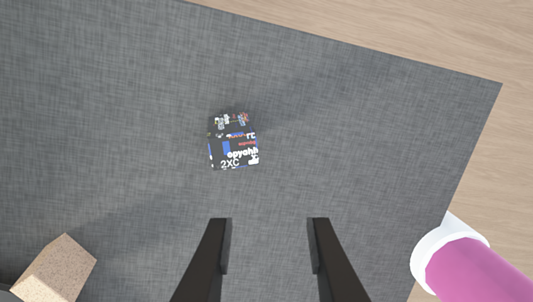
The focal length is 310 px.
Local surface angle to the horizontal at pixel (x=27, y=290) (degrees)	0 deg
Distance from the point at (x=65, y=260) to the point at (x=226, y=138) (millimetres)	191 mm
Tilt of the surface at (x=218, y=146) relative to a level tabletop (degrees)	0 deg
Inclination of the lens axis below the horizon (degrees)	69 deg
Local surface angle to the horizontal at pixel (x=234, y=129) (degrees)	90 deg
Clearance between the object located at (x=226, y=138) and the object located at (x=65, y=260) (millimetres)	163 mm
